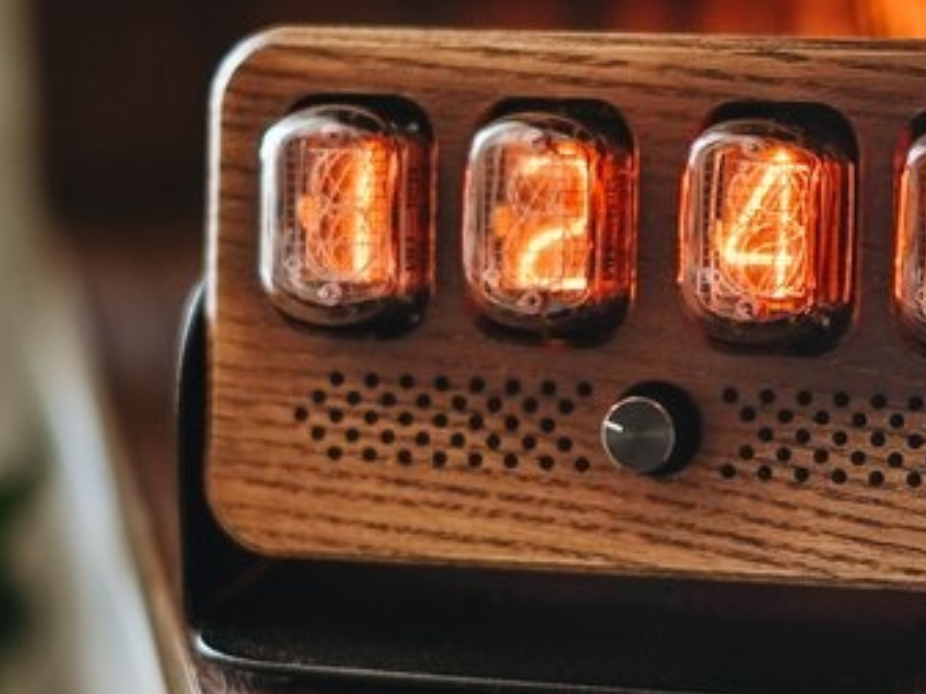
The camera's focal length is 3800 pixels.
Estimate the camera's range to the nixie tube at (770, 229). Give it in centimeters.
64.5 cm.
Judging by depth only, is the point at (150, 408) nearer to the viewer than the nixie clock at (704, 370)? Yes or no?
No.
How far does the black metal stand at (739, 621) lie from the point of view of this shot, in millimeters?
683 mm.
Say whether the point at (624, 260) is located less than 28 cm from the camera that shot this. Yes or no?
No.
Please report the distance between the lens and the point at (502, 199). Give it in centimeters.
65.8 cm.
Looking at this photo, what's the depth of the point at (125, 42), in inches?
47.2 in.
